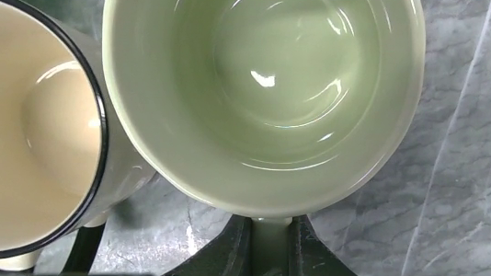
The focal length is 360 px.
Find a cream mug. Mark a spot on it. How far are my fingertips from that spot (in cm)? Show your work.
Where the fingertips would meet: pixel (276, 215), depth ≈ 14.9 cm
Cream mug: pixel (265, 68), depth ≈ 13.7 cm
Forward = object depth - fingertip depth = 13.7 - 14.9 = -1.2 cm
Right of the fingertips ≈ -0.4 cm
Down from the fingertips ≈ -5.7 cm
Distance = √(forward² + right² + down²) = √((-1.2)² + (-0.4)² + (-5.7)²) = 5.8 cm
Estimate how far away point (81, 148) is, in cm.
20.2
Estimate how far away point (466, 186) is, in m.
0.216
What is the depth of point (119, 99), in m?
0.100
